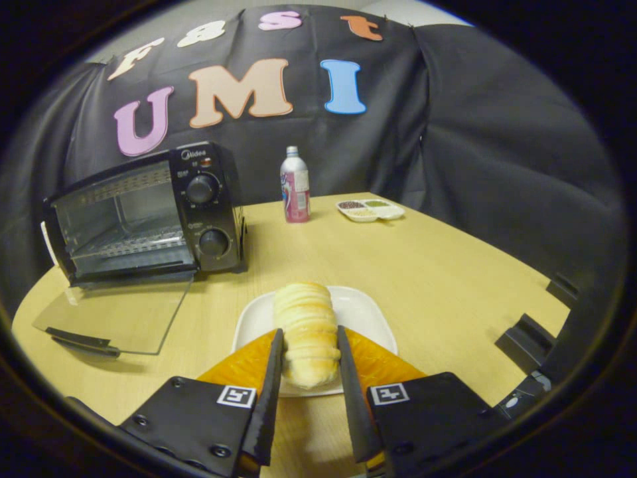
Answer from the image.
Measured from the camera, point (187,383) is 5.7 cm away.
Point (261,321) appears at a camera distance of 20.4 cm.
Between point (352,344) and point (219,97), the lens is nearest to point (352,344).
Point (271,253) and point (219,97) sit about 66.1 cm from each other.
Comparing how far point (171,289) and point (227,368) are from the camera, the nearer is point (227,368).
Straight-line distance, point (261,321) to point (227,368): 12.4 cm.
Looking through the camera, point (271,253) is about 36.8 cm away.
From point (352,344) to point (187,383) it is 9.5 cm.
